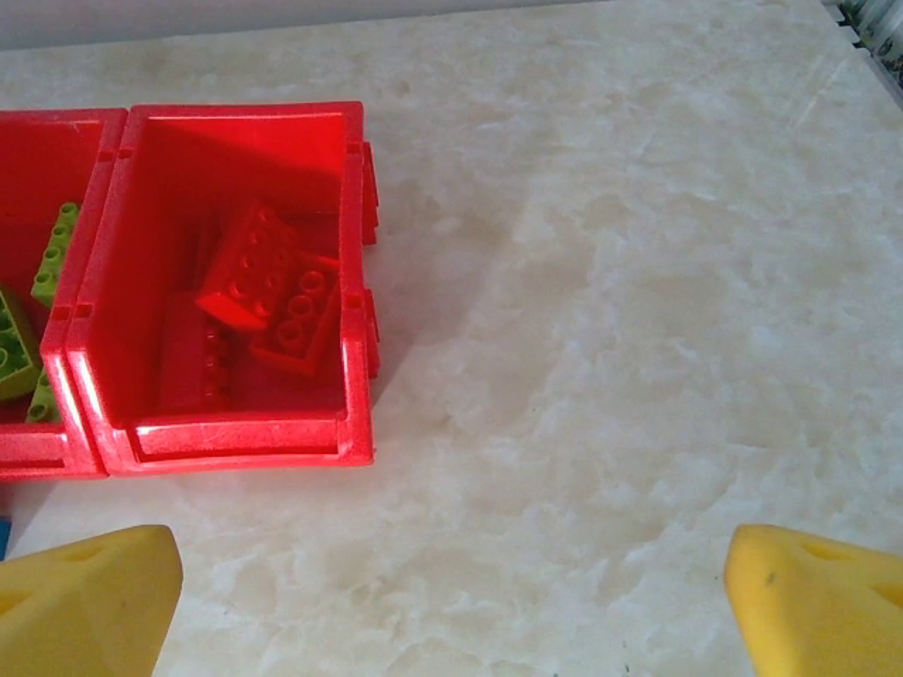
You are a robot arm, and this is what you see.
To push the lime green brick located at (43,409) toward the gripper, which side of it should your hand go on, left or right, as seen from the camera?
Left
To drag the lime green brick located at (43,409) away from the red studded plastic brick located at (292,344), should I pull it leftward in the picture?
Yes
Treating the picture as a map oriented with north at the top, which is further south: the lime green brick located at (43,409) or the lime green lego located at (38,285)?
The lime green brick
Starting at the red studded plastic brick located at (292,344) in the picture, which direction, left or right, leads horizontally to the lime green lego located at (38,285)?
Left
